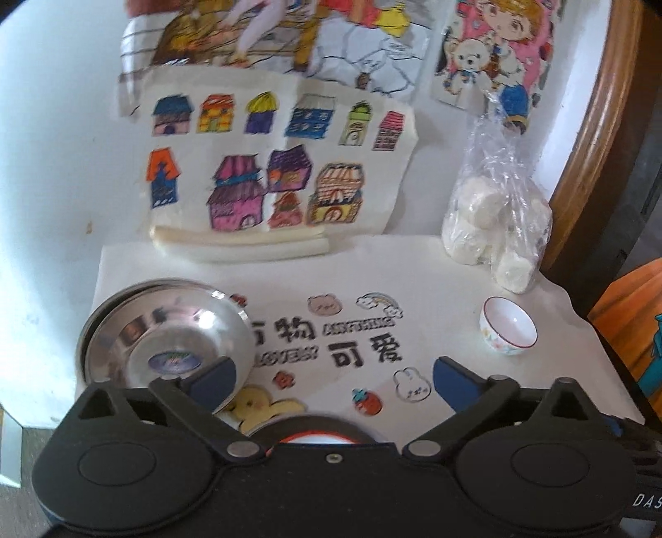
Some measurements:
- How much larger is the depth of the surface at (x=404, y=200) than that of the surface at (x=432, y=40)?
- Approximately 17.5 cm.
- Is the distance from the camera to the surface at (x=292, y=181) greater than the distance to the surface at (x=179, y=171)?
- Yes.
- Can you tell how far the surface at (x=517, y=57) is from the camera?
- Approximately 34.0 cm.
- Please tell me the depth of the surface at (x=325, y=204) as seen from the camera.
- Approximately 43.3 cm.
- what is distance of the surface at (x=424, y=42) to the camera
- Approximately 30.3 cm.
- So how far is the surface at (x=424, y=42) from the surface at (x=179, y=171)?
- Approximately 35.7 cm.
